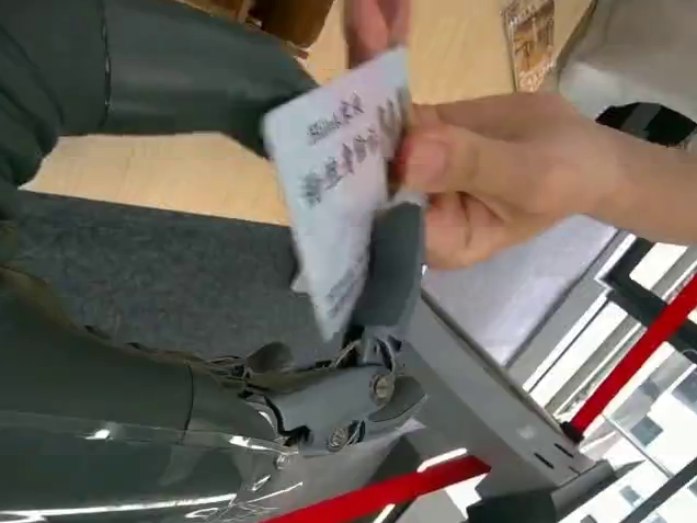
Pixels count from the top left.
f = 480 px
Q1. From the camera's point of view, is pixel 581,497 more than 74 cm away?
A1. Yes

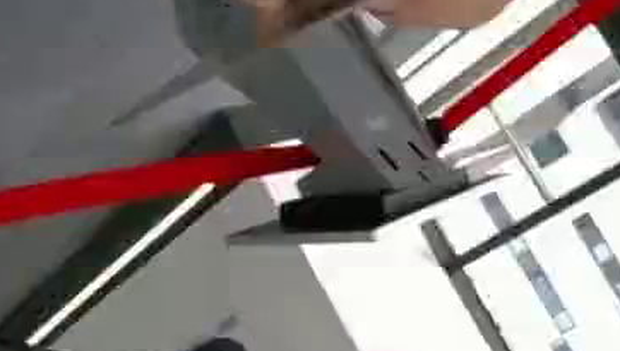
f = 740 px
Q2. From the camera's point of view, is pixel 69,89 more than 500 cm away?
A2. No

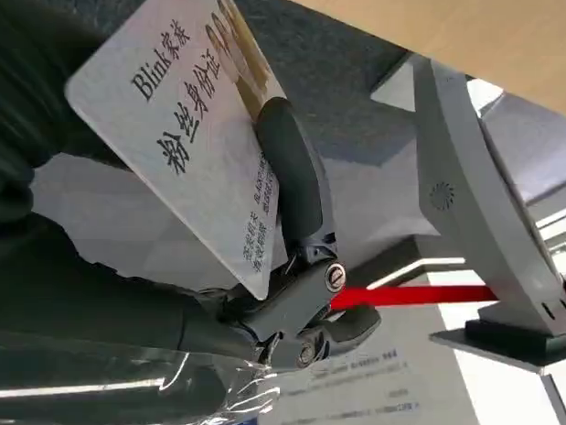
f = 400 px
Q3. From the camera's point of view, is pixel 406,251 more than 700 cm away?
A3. No

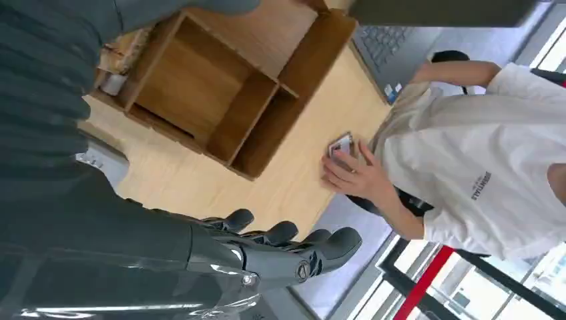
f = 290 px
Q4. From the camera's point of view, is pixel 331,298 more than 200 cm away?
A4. Yes

